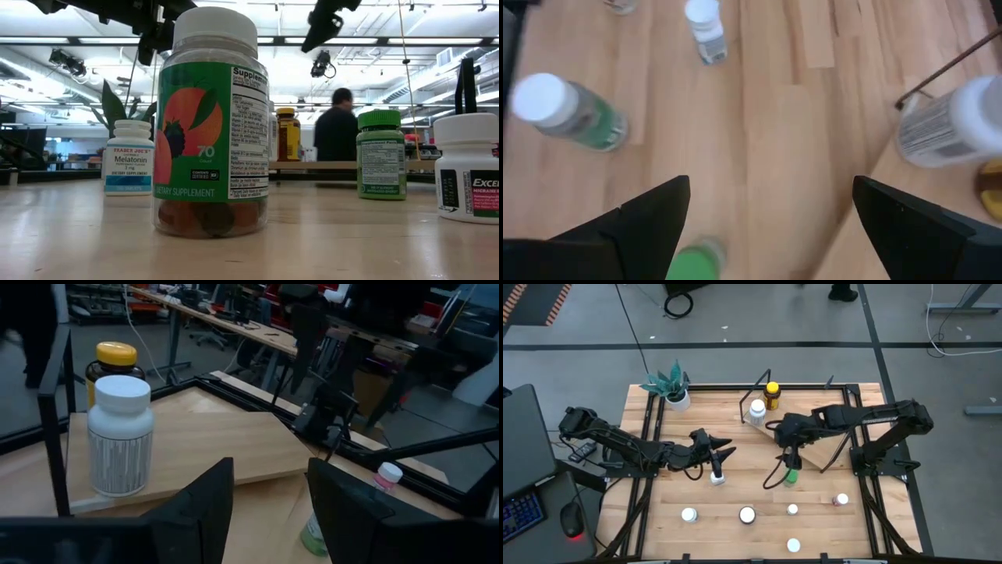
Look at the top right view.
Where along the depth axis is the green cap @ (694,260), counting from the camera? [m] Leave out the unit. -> 0.213
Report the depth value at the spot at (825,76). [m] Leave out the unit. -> 0.361
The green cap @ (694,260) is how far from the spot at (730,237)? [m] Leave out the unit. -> 0.099
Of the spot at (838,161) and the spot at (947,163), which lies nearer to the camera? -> spot at (947,163)
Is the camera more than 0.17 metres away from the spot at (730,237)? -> yes
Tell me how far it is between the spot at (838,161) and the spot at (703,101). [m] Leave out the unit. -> 0.202
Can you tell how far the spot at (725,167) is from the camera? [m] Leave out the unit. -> 0.330
